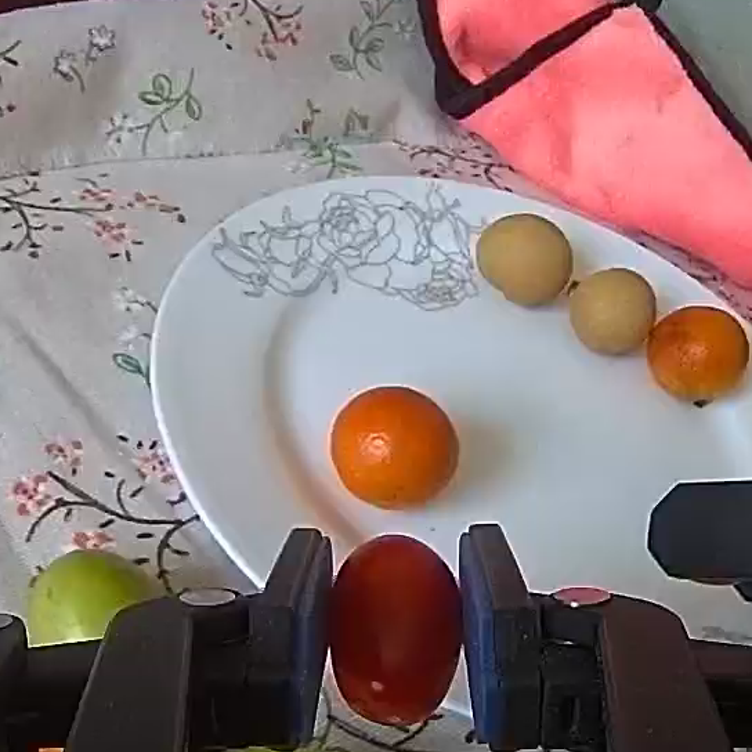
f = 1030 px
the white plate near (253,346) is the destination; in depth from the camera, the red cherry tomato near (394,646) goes farther
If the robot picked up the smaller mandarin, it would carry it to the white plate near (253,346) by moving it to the left in the frame.
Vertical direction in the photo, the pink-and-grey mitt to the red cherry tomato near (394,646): down.
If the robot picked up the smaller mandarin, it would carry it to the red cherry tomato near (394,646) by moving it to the left in the frame.
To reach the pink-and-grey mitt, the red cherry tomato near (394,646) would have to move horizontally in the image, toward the right.
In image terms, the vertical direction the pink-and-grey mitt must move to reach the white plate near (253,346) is down.
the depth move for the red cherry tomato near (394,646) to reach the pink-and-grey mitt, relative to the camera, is farther
